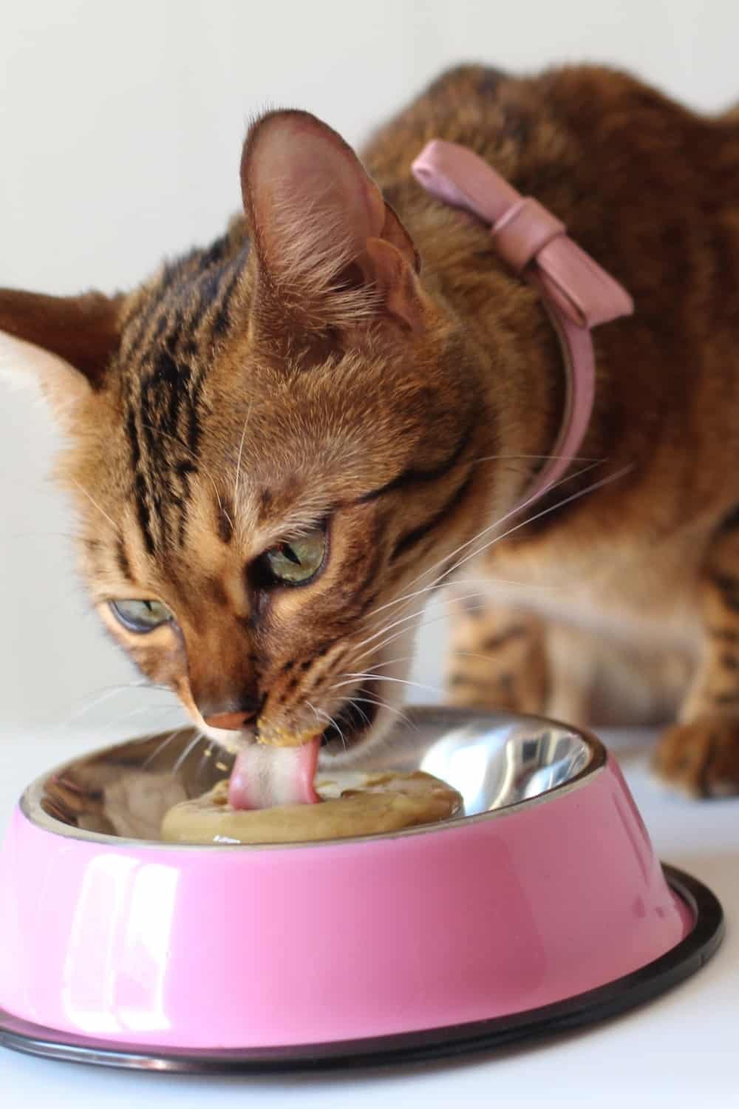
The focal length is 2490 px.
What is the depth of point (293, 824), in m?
0.556
